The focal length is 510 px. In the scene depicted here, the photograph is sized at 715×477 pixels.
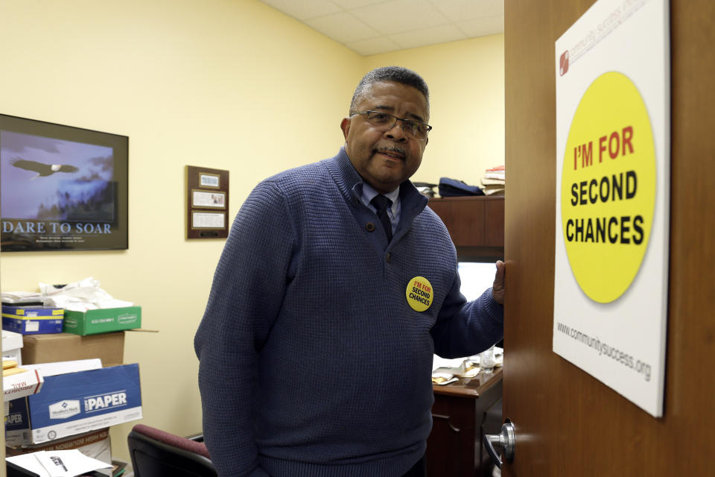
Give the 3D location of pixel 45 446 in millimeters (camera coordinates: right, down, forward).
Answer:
(-1164, 777, 1918)

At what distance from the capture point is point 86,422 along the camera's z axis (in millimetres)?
2004

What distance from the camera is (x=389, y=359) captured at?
125cm

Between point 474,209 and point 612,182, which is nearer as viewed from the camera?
point 612,182

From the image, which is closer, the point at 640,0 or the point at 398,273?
the point at 640,0

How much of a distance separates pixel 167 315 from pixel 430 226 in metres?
2.01

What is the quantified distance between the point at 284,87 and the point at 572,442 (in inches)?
137

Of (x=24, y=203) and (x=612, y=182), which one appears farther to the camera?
(x=24, y=203)

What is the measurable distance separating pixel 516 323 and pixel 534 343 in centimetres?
12

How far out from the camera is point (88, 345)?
219 centimetres

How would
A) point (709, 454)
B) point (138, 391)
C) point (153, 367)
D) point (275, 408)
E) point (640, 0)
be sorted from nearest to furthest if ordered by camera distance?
1. point (709, 454)
2. point (640, 0)
3. point (275, 408)
4. point (138, 391)
5. point (153, 367)

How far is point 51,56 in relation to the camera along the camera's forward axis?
2395mm

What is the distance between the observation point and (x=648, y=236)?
1.76ft

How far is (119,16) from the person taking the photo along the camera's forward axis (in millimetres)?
2682

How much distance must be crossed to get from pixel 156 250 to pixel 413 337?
2.06m

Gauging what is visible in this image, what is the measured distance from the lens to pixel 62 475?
4.10 ft

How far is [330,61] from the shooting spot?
4.32m

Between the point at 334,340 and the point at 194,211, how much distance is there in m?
2.15

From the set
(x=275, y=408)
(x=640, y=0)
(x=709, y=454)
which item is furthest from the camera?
(x=275, y=408)

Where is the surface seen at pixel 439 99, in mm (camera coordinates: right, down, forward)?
(702, -1195, 4418)

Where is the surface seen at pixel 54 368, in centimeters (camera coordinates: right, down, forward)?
(-117, 50, 198)

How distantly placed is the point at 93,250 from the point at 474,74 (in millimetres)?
3172

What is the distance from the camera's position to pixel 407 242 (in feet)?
4.70
